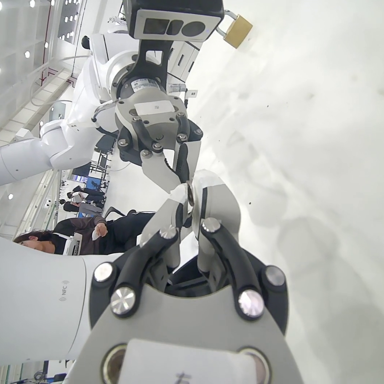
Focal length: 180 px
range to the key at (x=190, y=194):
11.6 centimetres
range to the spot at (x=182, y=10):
10.3 centimetres
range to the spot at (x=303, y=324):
16.0 centimetres
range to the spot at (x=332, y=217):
15.4 centimetres
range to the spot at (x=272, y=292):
6.7 centimetres
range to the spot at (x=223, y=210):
9.4 centimetres
